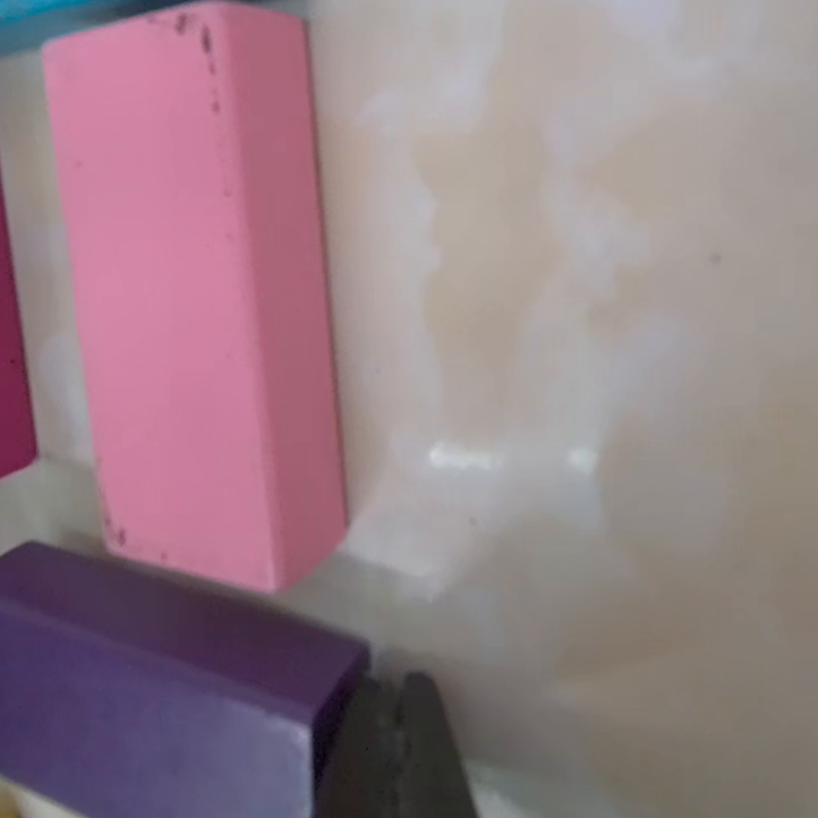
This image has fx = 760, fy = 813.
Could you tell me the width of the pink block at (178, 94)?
3.0 centimetres
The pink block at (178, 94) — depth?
Its depth is about 7.8 centimetres.
